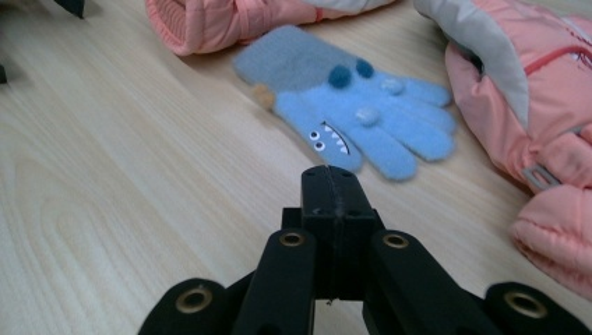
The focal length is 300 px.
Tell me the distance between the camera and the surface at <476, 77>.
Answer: Approx. 153 millimetres
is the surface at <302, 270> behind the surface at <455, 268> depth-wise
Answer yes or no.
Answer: No
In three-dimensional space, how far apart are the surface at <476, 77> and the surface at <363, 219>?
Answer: Approx. 123 millimetres
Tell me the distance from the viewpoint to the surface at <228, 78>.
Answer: Approx. 201 millimetres
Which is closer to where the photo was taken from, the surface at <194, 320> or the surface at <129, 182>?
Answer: The surface at <194, 320>
